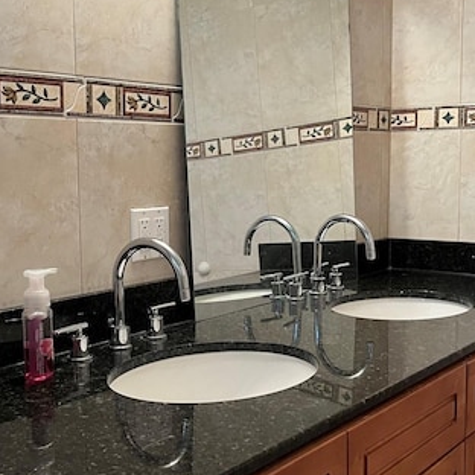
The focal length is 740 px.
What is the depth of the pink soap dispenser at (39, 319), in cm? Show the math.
Opposite edges: (39, 268), (36, 384)
Physical size ~ 19.9 cm
Size in pixels = sqrt((39 - 36)**2 + (384 - 268)**2) = 116 px
Depth = focal length * physical size / size in pixels = 740 * 19.9 / 116 = 126.9 cm
